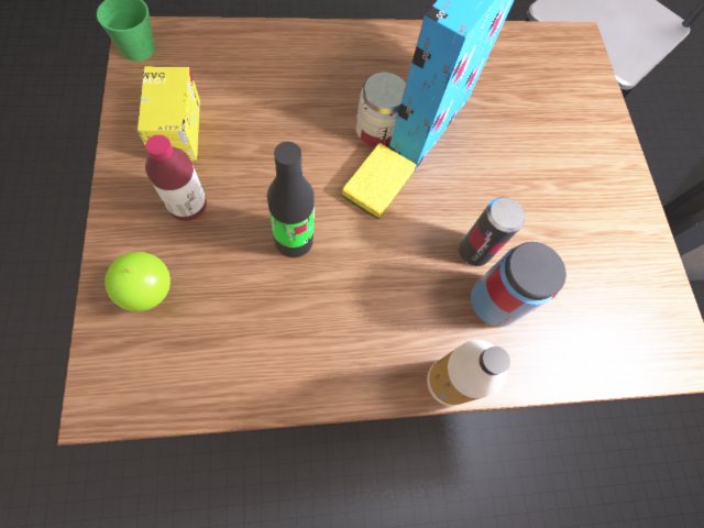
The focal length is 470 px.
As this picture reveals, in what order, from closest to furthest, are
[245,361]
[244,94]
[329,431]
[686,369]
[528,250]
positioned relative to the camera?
[528,250], [245,361], [686,369], [244,94], [329,431]

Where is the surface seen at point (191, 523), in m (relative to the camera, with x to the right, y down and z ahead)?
(-0.462, 0.748, 1.361)

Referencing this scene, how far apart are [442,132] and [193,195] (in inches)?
17.05

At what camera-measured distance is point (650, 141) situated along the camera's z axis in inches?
79.54

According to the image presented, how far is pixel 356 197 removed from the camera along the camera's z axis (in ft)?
2.422

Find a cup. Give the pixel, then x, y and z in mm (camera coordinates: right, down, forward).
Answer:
(127,18), at (-387, -423, 810)

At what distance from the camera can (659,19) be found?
1630 mm

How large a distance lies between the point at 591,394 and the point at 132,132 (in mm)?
818

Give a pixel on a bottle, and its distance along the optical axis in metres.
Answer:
(290, 202), 0.573 metres

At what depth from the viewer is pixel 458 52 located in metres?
0.557

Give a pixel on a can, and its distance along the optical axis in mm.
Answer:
(492, 231), 631 mm

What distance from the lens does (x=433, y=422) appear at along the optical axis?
1.520 meters

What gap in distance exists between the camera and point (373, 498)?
56.08 inches

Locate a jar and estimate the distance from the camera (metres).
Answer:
(378, 108), 0.714 metres

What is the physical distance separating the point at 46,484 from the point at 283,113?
130.2cm

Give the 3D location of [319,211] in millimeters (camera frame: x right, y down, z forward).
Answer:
(-52, -83, 750)

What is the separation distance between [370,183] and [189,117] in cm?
29.6

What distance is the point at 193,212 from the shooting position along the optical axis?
71.0 centimetres

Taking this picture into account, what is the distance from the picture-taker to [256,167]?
0.770 meters

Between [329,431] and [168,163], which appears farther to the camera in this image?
[329,431]
